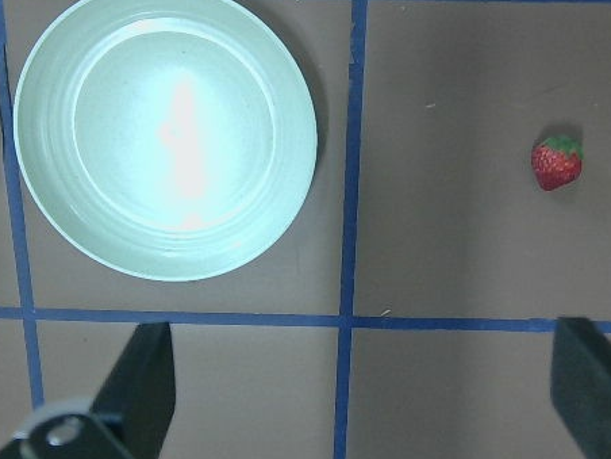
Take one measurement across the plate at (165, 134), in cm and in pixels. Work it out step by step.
True size ≈ 19.5 cm
Opposite edges: (15, 130), (315, 130)
Size in the image = 315 − 15 = 300 px
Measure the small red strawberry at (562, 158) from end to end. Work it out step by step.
True size ≈ 3.2 cm
Opposite edges: (534, 170), (582, 151)
Size in the image = √((582 − 534)² + (170 − 151)²) = 52 px
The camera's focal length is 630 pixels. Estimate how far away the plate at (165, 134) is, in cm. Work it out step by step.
Depth = focal length × true size ÷ size in the image = 630 × 19.5 ÷ 300 = 41.0 cm
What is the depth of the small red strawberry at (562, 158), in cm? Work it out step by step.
Depth = focal length × true size ÷ size in the image = 630 × 3.2 ÷ 52 = 38.8 cm
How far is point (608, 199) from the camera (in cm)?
44.5
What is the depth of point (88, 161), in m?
0.43
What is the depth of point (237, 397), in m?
0.49
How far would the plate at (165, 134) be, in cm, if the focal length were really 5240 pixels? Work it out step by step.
Depth = focal length × true size ÷ size in the image = 5240 × 19.5 ÷ 300 = 340.6 cm
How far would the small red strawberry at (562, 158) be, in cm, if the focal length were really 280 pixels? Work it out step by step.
Depth = focal length × true size ÷ size in the image = 280 × 3.2 ÷ 52 = 17.2 cm
